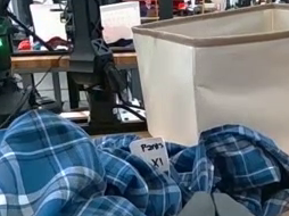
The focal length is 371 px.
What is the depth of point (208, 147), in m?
0.427
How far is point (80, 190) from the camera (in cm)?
22.3
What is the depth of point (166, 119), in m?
0.567
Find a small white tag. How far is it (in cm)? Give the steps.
Position in the image: (150, 157)
Endpoints: (135, 155), (167, 155)
Apparent span = 167 - 135 = 32 px
True span ≈ 3.0 cm
Distance from the camera = focal length × true span / apparent span = 371 × 3.0 / 32 = 34.8 cm
